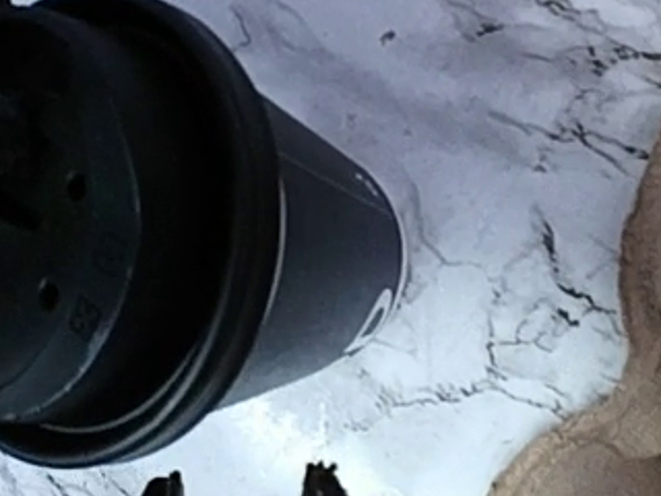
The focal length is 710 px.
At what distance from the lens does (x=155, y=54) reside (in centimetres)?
11.5

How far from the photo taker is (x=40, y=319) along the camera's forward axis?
0.11m

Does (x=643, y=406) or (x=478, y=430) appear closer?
(x=643, y=406)

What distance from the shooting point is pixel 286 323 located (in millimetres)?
132

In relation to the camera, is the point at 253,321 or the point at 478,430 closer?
the point at 253,321

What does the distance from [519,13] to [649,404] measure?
11.3 cm

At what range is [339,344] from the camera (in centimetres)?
18.6

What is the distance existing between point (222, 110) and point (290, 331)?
0.05 metres

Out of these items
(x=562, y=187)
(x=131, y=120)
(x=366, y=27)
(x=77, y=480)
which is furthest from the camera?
(x=77, y=480)

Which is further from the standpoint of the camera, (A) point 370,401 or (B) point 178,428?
(A) point 370,401

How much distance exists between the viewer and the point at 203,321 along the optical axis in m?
0.11

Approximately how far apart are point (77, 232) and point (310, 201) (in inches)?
1.74

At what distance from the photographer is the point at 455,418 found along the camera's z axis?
19.6cm

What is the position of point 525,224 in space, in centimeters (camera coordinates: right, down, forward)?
(5.4, -0.6, 19.2)

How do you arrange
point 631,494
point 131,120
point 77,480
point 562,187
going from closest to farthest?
point 131,120 → point 631,494 → point 562,187 → point 77,480

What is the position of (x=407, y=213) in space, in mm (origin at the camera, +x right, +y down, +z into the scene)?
(22, -10, 207)

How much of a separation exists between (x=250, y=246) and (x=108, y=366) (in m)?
0.03

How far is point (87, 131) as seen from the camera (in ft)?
0.35

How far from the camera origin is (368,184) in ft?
0.63

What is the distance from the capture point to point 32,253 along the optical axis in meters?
0.11

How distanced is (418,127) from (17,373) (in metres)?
0.14

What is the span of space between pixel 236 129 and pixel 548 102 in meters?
0.11

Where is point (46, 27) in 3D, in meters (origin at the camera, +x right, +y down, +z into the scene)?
(-0.048, -0.037, 0.111)
